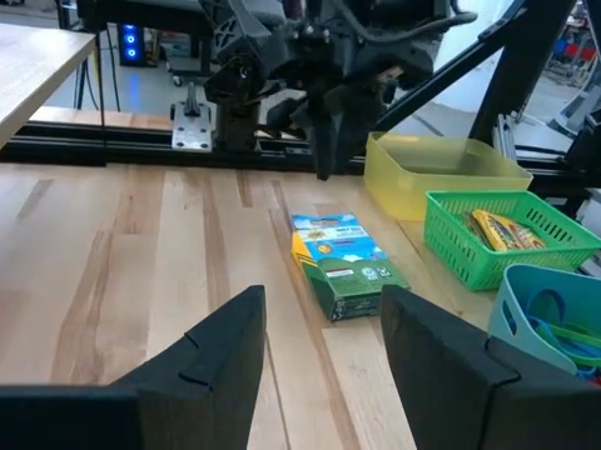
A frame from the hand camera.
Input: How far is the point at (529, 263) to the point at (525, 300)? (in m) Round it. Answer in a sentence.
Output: It's about 0.06 m.
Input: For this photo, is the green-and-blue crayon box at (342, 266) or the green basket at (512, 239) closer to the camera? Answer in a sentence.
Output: The green-and-blue crayon box is closer.
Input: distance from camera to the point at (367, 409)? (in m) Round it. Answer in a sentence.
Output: The point at (367, 409) sits about 0.27 m away.
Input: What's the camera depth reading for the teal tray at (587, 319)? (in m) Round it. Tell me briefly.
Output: Depth: 0.34 m.
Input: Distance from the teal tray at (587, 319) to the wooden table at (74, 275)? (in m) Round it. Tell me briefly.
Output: roughly 0.43 m
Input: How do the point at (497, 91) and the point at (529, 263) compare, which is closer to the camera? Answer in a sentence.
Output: The point at (529, 263) is in front.
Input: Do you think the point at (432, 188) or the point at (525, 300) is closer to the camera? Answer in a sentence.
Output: The point at (525, 300) is closer to the camera.
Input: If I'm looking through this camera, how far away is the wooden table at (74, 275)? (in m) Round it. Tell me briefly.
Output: 0.32 m from the camera.
